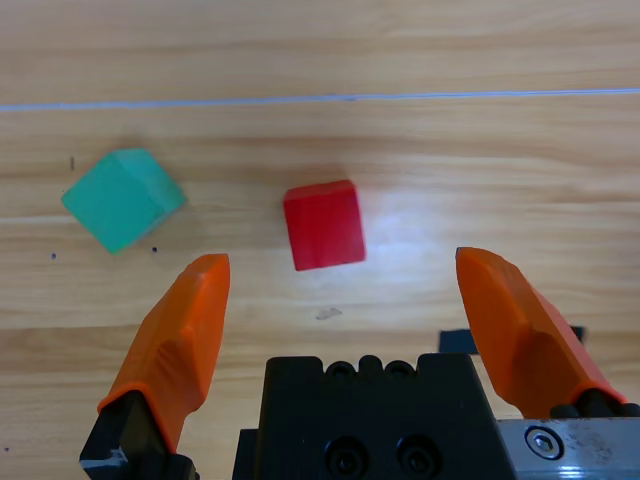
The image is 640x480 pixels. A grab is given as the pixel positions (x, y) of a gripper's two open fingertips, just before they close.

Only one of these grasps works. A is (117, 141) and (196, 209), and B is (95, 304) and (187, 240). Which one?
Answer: A

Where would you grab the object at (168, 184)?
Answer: [[86, 134], [184, 254]]

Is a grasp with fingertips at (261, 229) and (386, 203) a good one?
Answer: Yes

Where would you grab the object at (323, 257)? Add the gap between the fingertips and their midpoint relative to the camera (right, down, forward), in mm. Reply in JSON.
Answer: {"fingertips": [[273, 226], [375, 210]], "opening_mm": 62, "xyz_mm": [3, -15, 240]}

